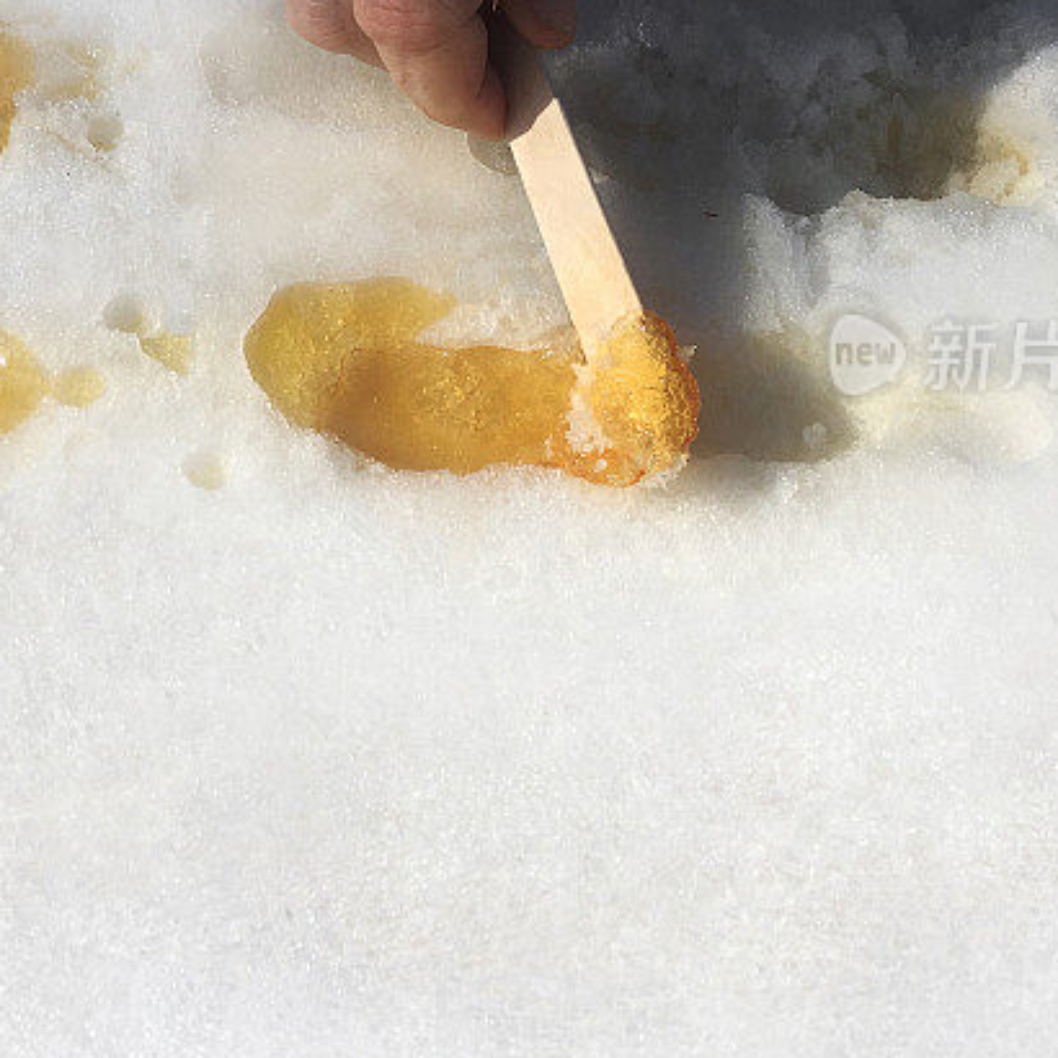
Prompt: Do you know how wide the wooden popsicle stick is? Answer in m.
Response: 0.009 meters

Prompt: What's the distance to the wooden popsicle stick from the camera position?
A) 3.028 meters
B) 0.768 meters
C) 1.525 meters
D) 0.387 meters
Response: D)

